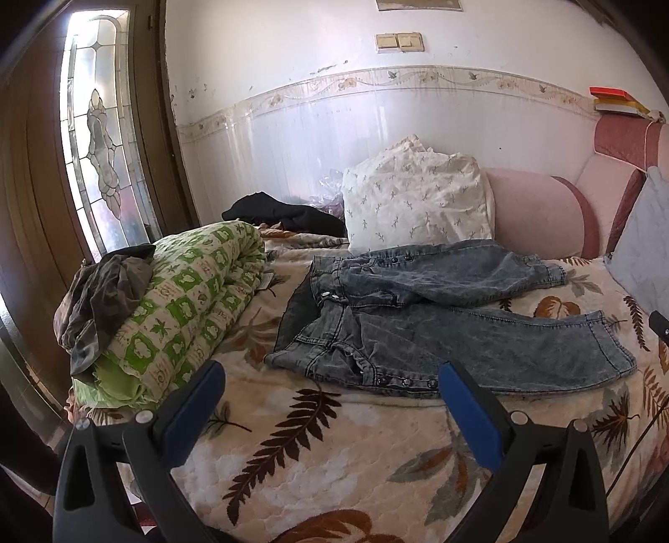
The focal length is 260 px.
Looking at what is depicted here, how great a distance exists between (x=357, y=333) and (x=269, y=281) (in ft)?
1.00

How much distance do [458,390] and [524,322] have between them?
40.6 cm

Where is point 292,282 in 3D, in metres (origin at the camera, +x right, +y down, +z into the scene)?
(-0.086, -0.011, 0.593)

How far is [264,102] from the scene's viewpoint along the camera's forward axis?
836mm

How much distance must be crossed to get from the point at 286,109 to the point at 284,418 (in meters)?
1.04

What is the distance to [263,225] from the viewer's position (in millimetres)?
758

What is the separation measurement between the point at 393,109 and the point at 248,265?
0.74 meters

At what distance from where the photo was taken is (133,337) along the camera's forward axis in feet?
0.79

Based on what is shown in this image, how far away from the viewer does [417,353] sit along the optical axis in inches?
13.37

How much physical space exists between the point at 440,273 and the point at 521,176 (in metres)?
0.51

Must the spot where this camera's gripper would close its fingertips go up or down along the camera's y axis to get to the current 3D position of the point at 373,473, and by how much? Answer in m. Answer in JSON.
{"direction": "down", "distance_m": 0.163}

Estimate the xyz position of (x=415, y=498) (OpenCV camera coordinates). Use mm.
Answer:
(87, 215, 183)

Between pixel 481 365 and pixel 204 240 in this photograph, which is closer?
pixel 481 365

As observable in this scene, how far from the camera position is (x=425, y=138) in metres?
0.76

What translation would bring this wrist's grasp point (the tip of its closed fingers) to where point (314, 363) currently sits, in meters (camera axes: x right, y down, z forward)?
(-0.021, 0.068, 0.205)

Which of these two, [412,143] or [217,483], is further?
[412,143]

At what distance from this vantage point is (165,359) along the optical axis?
10.52 inches

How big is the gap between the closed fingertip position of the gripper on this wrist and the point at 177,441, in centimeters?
8.6

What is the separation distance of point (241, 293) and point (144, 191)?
811mm

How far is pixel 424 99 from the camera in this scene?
2.234ft

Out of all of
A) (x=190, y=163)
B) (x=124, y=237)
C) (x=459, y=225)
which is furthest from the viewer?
(x=190, y=163)

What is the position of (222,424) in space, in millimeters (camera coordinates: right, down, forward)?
(-139, 178, 279)

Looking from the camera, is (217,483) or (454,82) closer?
(217,483)

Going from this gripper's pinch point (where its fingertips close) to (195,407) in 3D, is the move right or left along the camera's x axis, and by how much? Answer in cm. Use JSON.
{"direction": "left", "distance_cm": 5.0}

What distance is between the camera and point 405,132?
2.529 feet

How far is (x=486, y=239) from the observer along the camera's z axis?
52.0 centimetres

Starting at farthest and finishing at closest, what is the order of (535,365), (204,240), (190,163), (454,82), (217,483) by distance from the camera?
(190,163)
(454,82)
(204,240)
(535,365)
(217,483)
